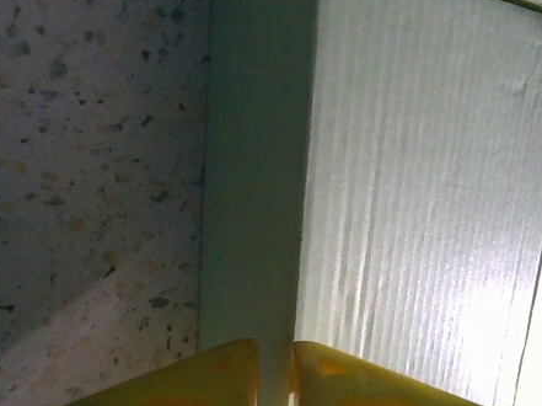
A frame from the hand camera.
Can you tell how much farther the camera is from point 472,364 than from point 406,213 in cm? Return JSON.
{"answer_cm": 3.5}
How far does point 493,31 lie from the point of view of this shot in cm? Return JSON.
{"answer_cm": 10.8}
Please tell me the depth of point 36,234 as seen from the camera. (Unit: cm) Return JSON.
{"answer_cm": 9.4}
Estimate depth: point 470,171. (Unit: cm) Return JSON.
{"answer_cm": 11.5}
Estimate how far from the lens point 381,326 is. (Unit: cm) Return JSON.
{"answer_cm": 10.8}
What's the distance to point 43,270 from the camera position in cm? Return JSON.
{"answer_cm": 9.7}
